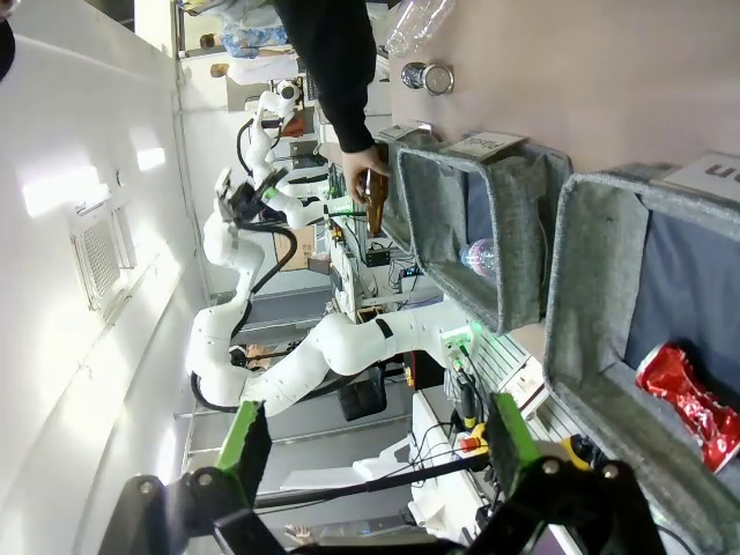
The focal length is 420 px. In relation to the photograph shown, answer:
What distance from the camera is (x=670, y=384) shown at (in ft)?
0.897

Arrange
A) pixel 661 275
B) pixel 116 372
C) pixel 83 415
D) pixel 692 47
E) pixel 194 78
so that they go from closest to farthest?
pixel 692 47, pixel 661 275, pixel 83 415, pixel 116 372, pixel 194 78

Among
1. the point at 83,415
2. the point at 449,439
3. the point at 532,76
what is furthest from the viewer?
the point at 83,415

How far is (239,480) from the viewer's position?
99 millimetres

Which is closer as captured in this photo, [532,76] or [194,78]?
[532,76]

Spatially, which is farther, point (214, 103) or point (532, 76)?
point (214, 103)

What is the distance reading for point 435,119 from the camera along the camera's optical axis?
776 mm

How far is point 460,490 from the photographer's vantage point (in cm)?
95.2

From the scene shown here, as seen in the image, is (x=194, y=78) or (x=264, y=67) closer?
(x=264, y=67)

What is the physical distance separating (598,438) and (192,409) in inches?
162.54

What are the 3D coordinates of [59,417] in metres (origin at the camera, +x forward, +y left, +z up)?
(1.806, 1.750, -0.743)

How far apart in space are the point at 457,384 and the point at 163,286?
140.46 inches

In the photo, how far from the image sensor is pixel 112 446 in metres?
2.356

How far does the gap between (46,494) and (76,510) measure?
0.281 metres

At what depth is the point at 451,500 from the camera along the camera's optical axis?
1031 mm

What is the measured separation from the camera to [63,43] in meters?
1.930

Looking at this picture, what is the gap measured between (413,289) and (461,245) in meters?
1.822

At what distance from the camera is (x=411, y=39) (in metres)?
0.712

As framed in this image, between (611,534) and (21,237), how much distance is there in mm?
2516

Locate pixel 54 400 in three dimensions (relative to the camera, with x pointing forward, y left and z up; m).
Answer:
(1.791, 1.754, -0.637)

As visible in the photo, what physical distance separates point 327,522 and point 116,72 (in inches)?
158.39

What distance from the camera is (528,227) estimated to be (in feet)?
1.425

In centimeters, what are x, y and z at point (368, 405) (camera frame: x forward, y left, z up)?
(278.9, 1.5, -81.8)
